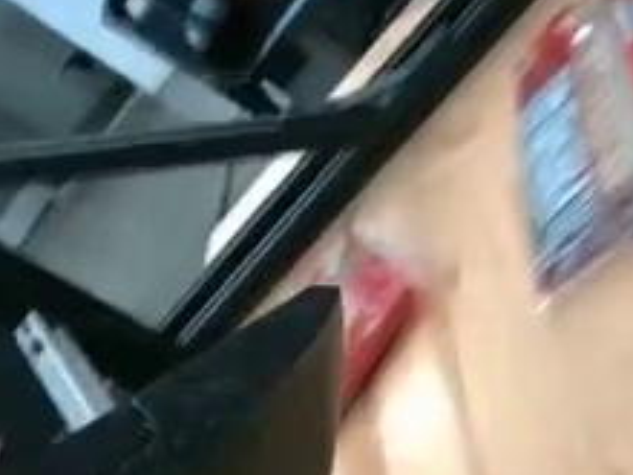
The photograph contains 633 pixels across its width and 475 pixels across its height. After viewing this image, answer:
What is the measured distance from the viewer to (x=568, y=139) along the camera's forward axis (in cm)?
35.8

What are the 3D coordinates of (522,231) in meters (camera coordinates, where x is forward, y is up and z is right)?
(0.375, 0.002, 0.085)

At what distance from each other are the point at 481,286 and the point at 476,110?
0.428ft

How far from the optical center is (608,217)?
0.314 meters

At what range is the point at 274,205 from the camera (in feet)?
2.003

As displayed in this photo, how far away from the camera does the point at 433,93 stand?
518mm

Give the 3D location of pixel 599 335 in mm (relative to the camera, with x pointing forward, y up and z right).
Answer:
(298, -32, 93)

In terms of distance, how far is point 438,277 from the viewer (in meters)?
0.415

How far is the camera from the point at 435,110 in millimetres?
521

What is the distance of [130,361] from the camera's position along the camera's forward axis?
2.001 ft

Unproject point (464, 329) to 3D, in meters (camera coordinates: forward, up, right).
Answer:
(0.372, -0.037, 0.060)

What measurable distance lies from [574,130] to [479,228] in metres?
0.068

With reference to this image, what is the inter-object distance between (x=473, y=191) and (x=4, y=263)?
29.7cm

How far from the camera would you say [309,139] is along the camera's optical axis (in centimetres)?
53.8

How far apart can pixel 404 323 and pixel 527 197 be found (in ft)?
0.286

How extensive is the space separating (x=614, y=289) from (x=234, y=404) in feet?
0.826

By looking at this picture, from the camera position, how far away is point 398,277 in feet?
1.393
